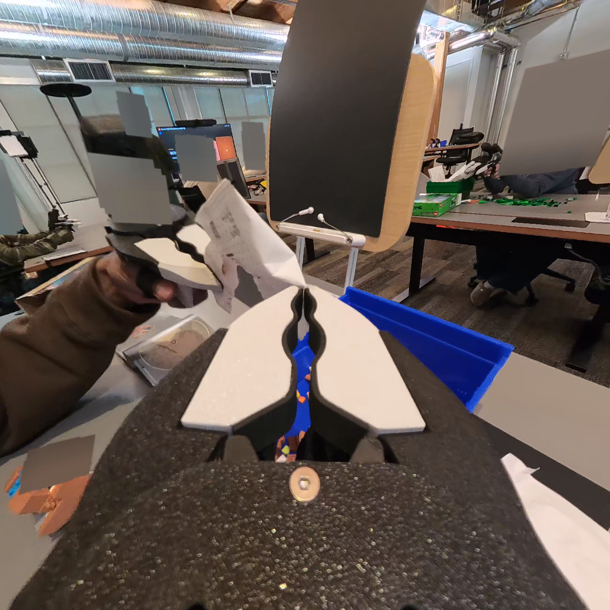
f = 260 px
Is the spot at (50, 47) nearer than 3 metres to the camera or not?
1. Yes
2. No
2. No
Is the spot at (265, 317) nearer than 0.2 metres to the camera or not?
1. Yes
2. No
1. Yes
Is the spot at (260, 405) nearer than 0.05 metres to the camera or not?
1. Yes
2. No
2. No
